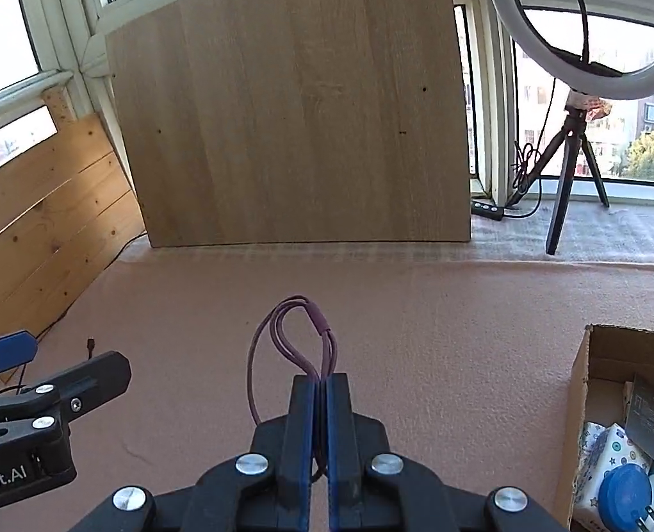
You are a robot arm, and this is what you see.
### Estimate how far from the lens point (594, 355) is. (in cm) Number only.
28.0

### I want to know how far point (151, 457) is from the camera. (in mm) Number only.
326

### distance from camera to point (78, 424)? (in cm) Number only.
37.1

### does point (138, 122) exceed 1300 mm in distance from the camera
no

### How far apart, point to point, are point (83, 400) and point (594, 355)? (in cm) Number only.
36.1

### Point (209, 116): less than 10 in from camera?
no

